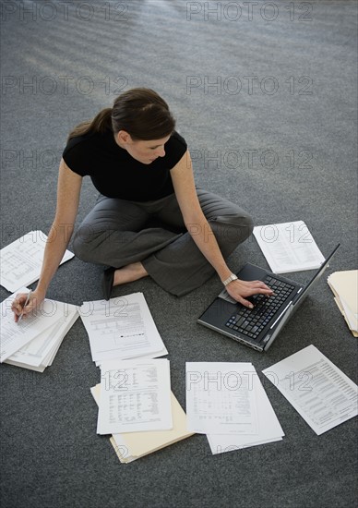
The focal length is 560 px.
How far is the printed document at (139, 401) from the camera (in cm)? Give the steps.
Endpoints: (134, 359), (134, 432)
Actual size ~ 23.4 cm
Size in pixels = 432 - 359 = 73 px
Depth = focal length * actual size / size in pixels = 560 * 23.4 / 73 = 179.5 cm
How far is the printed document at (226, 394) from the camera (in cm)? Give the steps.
Endpoints: (221, 362), (221, 434)
Actual size ~ 23.1 cm
Size in pixels = 434 - 362 = 72 px
Depth = focal length * actual size / size in pixels = 560 * 23.1 / 72 = 179.7 cm
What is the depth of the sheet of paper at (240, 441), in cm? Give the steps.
Endpoints: (206, 437), (272, 407)
Actual size ~ 21.9 cm
Size in pixels = sqrt((272 - 206)**2 + (437 - 407)**2) = 72 px
Depth = focal length * actual size / size in pixels = 560 * 21.9 / 72 = 170.3 cm
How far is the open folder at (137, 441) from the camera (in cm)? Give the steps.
Endpoints: (98, 383), (132, 462)
Actual size ~ 25.5 cm
Size in pixels = sqrt((132 - 98)**2 + (462 - 383)**2) = 86 px
Depth = focal length * actual size / size in pixels = 560 * 25.5 / 86 = 166.0 cm
